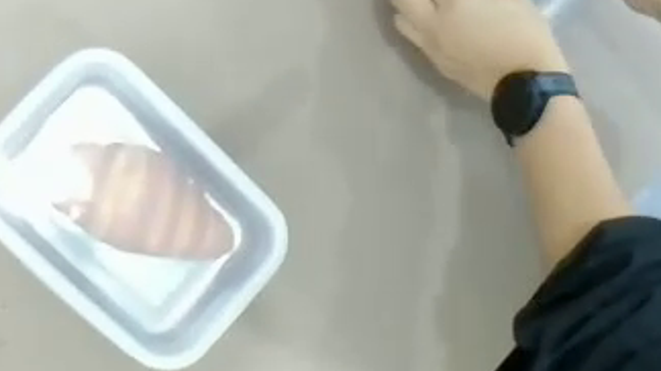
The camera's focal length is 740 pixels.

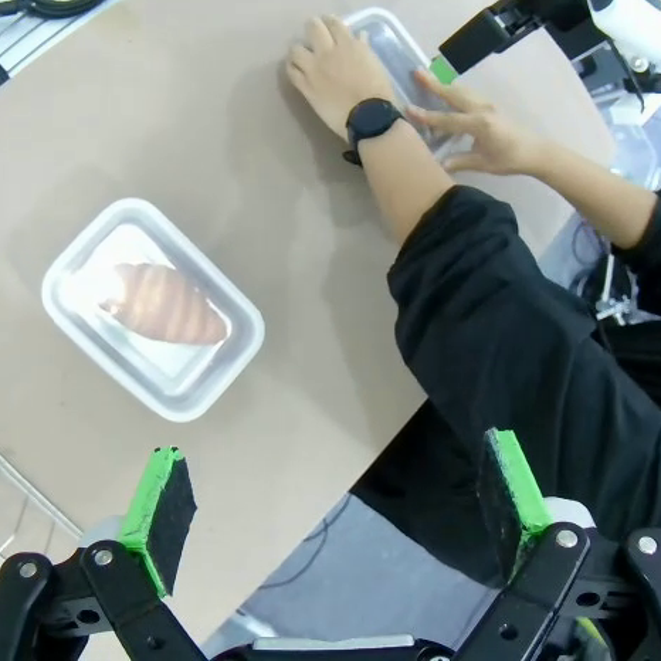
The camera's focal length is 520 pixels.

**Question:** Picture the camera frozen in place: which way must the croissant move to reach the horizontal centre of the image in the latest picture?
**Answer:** right

